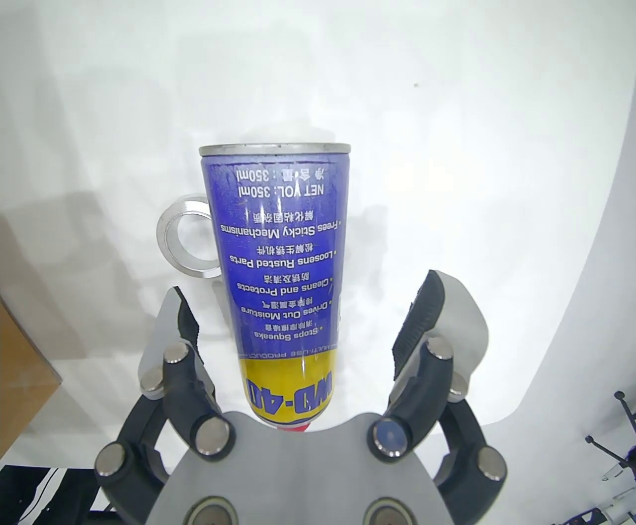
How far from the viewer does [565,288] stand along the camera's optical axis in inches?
7.99

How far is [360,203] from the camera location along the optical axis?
0.158 m

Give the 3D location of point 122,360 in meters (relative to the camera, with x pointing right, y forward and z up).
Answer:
(-0.164, 0.199, -0.087)

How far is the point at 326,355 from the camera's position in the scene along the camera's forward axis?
0.135 meters

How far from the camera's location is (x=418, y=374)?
7.2 cm

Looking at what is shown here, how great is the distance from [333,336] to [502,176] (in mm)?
154

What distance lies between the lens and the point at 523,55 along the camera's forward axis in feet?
0.416

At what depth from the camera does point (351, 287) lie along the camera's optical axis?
18.7cm

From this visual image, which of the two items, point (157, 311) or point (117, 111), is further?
point (157, 311)

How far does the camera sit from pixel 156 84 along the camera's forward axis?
12.1 cm

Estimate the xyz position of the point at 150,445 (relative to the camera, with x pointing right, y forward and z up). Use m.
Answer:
(-0.051, 0.071, -0.058)

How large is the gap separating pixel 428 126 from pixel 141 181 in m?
0.175

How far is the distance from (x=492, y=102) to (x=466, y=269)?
115mm

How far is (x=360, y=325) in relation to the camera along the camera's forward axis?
0.668 ft

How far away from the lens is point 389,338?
0.212 m

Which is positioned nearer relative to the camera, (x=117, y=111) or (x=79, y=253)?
(x=117, y=111)

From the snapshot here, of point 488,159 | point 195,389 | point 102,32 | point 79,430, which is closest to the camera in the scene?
point 195,389

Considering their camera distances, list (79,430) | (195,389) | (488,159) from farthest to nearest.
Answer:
(79,430), (488,159), (195,389)

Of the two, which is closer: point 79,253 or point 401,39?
point 401,39

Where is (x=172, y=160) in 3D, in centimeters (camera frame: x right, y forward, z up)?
(-8.3, 13.8, 5.6)

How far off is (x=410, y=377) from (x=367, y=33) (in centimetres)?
16.1

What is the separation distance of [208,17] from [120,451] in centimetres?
18.0

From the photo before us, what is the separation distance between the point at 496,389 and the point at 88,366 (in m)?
0.400
